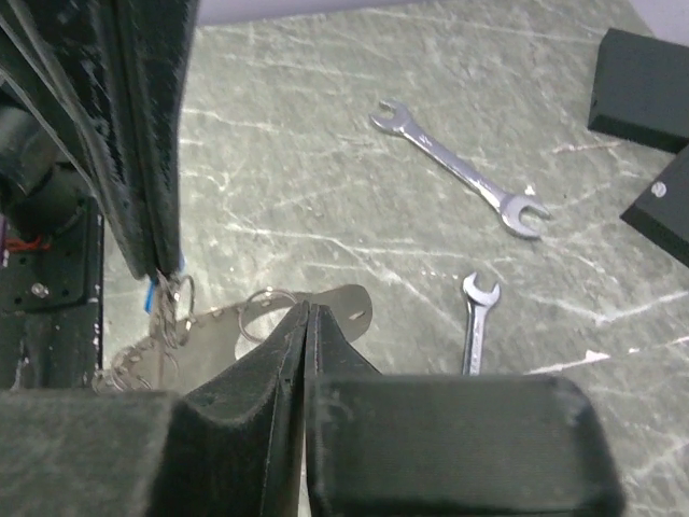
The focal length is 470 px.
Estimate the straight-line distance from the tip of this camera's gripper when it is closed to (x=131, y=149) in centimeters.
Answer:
7.5

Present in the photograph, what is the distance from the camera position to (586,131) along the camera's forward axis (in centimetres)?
53.9

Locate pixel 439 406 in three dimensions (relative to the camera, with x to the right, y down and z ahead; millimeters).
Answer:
(7, 10, 33)

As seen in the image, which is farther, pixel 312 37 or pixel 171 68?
pixel 312 37

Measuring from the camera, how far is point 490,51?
59.6cm

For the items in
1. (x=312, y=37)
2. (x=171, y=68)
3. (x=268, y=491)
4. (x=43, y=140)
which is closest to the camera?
(x=268, y=491)

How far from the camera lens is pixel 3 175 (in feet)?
1.071

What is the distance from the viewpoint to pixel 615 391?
0.402m

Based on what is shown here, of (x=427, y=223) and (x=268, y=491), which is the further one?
(x=427, y=223)

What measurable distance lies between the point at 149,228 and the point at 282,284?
323 millimetres

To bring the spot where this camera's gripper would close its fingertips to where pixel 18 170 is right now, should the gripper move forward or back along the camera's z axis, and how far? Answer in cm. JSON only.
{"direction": "forward", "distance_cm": 18.5}

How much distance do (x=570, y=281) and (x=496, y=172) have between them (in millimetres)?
136

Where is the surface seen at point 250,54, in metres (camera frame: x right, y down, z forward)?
(-0.117, -0.253, 0.571)

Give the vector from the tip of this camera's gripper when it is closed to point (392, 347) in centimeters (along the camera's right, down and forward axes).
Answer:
(5.2, 5.9, 26.0)

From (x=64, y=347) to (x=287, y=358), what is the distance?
14.88 inches

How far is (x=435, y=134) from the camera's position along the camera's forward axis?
52.6 centimetres

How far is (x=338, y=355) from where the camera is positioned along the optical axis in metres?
0.096

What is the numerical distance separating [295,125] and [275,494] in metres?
0.494

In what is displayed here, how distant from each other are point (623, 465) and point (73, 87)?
1.453ft

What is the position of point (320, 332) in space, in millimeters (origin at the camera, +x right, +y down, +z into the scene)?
(-6, 18, 112)

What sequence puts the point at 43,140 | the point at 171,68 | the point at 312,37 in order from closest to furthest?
the point at 171,68
the point at 43,140
the point at 312,37

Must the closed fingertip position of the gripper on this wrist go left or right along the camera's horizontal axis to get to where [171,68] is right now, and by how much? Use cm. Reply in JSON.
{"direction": "left", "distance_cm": 2.4}

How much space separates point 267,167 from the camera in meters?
0.492

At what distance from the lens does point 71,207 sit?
427mm

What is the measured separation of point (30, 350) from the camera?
0.386 meters

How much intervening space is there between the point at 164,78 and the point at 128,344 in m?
0.357

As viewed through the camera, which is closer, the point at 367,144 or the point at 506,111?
the point at 367,144
